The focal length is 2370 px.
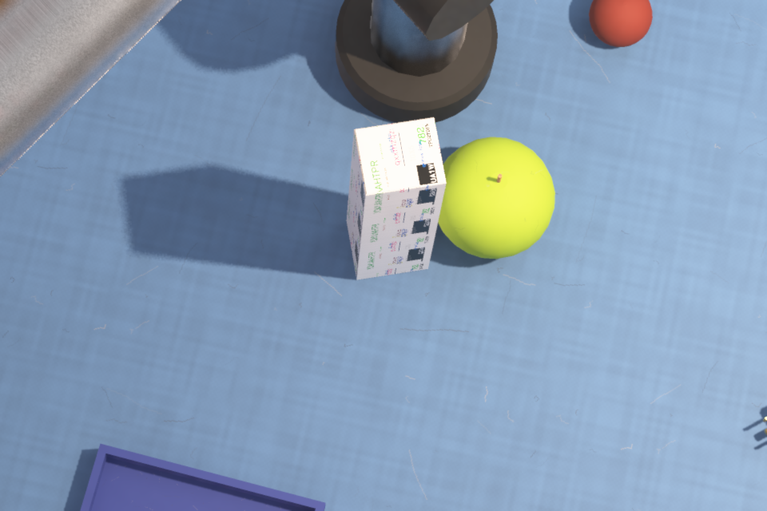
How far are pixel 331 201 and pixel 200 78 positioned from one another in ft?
0.378

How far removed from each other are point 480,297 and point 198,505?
0.215m

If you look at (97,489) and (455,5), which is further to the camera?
(97,489)

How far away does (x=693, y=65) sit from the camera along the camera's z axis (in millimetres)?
1507

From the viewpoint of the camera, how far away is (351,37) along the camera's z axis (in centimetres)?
146.6

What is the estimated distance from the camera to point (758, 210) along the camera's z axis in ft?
4.863

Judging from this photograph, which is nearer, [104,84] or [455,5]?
[455,5]

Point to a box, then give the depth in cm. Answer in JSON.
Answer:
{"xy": [394, 197], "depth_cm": 130.4}

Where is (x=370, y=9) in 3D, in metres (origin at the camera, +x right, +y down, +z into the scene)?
(-0.008, -0.152, 1.471)

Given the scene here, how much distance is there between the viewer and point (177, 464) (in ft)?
4.625

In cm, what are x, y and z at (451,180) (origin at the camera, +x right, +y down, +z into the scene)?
(4.1, -4.5, 141.9)

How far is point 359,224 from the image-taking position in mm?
1371

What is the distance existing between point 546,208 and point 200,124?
0.745 feet

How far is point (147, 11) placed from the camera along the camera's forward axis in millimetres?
996

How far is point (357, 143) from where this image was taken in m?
1.299

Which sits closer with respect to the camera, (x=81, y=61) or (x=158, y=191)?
(x=81, y=61)

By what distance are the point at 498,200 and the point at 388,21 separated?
0.406ft

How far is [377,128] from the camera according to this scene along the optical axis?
1301mm
